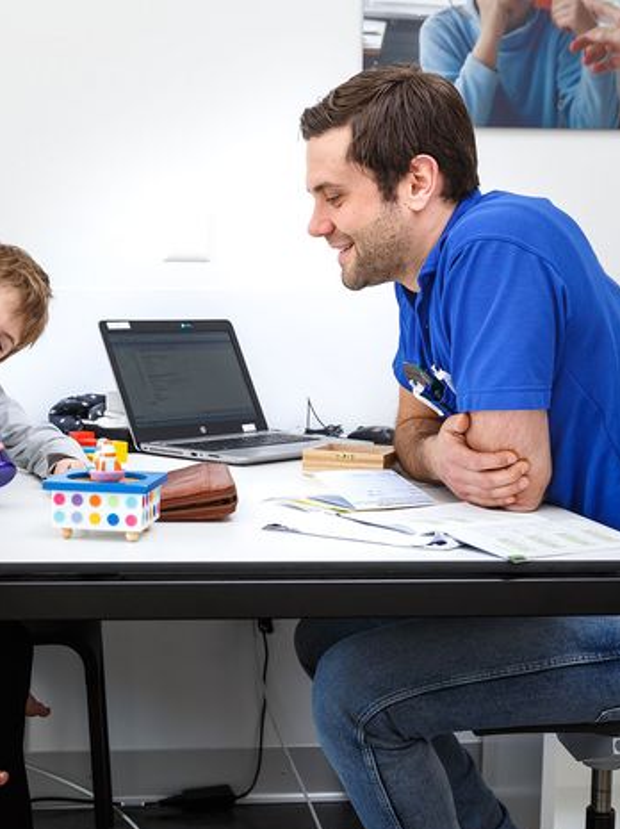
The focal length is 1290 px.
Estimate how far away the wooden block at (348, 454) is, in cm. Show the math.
Opposite edges: (301, 456), (395, 454)
Real size ≈ 15.6 cm
Size in the image = √((395 - 301)² + (456 - 454)²) = 94 px
Distance = focal length × real size / size in the image = 1290 × 15.6 / 94 = 214.1 cm
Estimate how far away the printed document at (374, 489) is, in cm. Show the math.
Opposite edges: (316, 496), (429, 494)
Real size ≈ 15.5 cm
Size in the image = √((429 - 316)² + (496 - 494)²) = 113 px
Distance = focal length × real size / size in the image = 1290 × 15.5 / 113 = 176.9 cm
